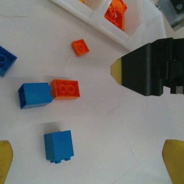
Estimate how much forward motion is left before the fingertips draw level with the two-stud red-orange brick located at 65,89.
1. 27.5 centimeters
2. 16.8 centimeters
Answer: 2.
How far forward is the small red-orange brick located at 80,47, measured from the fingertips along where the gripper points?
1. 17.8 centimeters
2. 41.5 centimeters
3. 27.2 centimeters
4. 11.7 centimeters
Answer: 3.
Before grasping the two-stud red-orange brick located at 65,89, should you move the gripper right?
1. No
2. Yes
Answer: 1.
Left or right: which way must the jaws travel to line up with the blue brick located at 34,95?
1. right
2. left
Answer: 2.
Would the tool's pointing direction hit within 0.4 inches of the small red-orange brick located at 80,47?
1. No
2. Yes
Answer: 1.
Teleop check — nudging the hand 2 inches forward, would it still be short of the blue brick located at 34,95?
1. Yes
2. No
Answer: 1.
